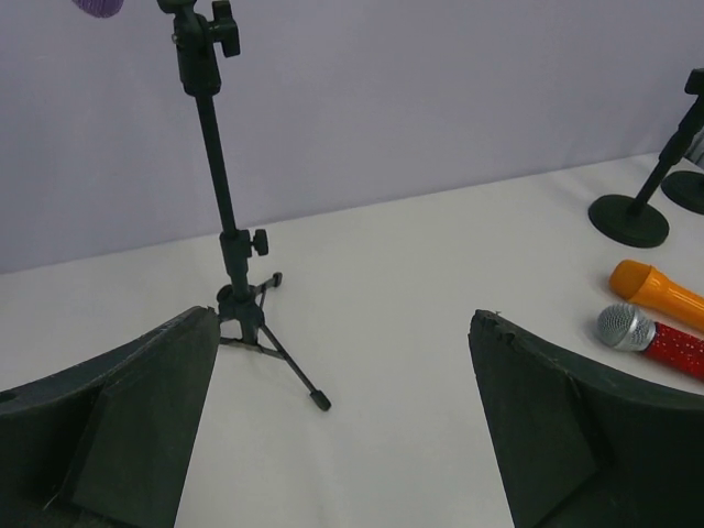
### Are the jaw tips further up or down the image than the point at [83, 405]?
up

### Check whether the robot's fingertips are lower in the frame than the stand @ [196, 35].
yes

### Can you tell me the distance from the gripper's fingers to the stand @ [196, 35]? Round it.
0.18m

